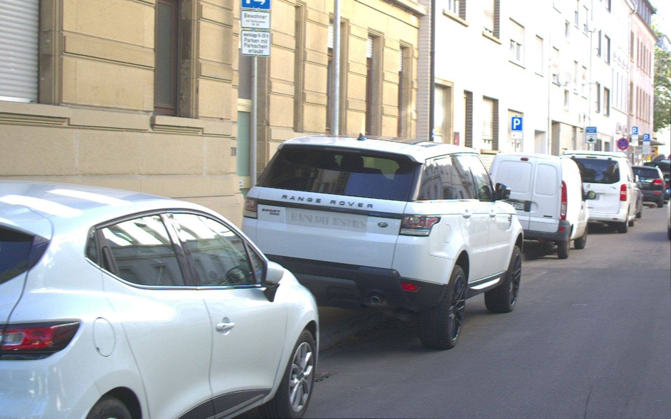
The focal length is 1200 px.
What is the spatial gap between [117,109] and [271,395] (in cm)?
585

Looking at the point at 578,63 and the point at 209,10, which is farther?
the point at 578,63

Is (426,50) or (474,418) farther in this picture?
(426,50)

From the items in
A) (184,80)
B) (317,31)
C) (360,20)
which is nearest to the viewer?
(184,80)

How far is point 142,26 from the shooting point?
1255 centimetres

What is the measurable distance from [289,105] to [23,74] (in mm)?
6890

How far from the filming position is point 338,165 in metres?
10.2

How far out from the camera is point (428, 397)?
851 cm

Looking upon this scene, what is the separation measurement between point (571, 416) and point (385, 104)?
54.1 feet

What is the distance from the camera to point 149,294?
559 cm

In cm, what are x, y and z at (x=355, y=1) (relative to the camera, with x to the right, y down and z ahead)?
(40, -362, 2143)

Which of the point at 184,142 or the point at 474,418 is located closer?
the point at 474,418

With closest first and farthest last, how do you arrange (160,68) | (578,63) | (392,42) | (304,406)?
(304,406) < (160,68) < (392,42) < (578,63)

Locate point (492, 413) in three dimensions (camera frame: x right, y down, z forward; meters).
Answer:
(1.06, 1.38, 7.99)

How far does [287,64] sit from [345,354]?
24.8 ft

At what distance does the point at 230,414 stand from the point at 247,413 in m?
0.25

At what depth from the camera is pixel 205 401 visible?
5.97 meters

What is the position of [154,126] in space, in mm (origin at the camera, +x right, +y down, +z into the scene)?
(-1912, -833, 12788)

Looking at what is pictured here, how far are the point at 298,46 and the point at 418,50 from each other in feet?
28.5

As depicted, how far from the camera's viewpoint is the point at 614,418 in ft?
25.4

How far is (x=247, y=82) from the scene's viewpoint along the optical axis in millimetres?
15920

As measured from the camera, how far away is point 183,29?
13991 millimetres

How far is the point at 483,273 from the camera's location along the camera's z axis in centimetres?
1138
